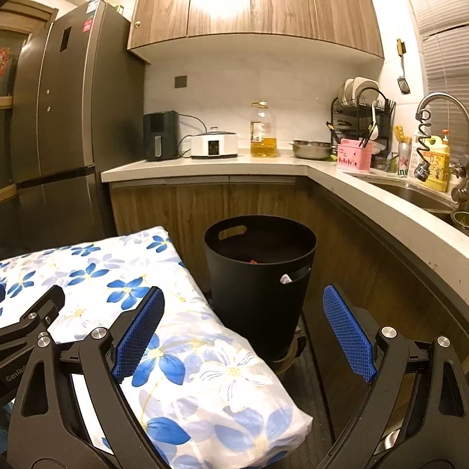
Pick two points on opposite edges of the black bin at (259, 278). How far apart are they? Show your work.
Physical size ≈ 18.5 cm
Edges: (210, 285), (304, 298)
Size in pixels = √((304 − 210)² + (298 − 285)²) = 95 px
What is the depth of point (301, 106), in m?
1.289
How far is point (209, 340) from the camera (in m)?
0.279
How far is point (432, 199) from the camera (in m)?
0.600
